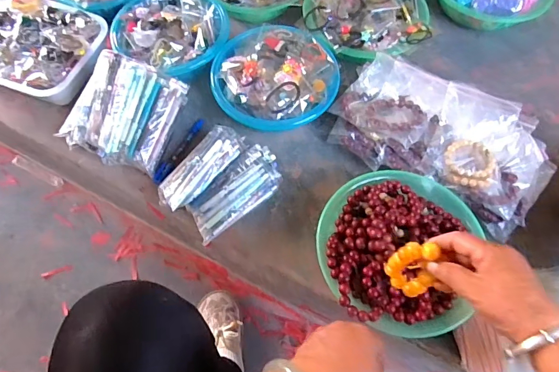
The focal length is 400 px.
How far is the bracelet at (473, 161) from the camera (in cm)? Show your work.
Edge pixels: (443, 164), (497, 164)
Real span ≈ 8.6 cm
Apparent span = 497 − 443 = 54 px
Depth = focal length × real span / apparent span = 400 × 8.6 / 54 = 63.7 cm
